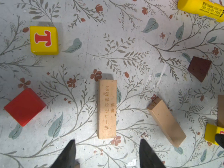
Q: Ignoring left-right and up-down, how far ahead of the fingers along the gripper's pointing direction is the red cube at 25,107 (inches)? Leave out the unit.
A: 2.1
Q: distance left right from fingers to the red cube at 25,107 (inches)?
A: left by 3.7
